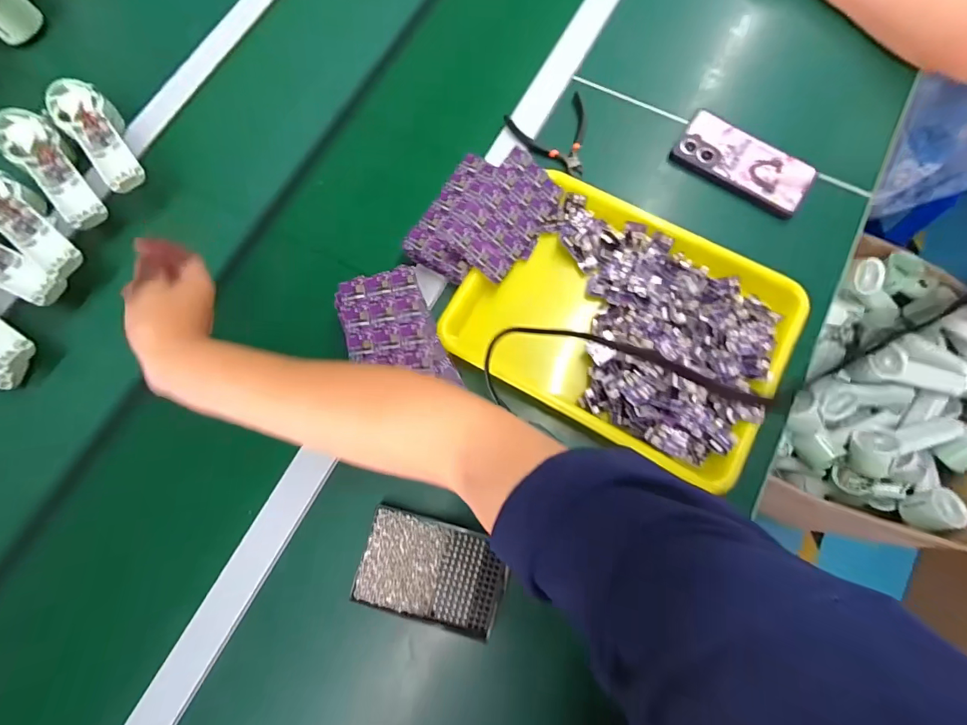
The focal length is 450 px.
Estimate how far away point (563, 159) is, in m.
0.561
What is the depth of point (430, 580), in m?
0.420
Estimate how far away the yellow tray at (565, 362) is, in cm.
49.5
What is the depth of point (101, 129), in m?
0.538
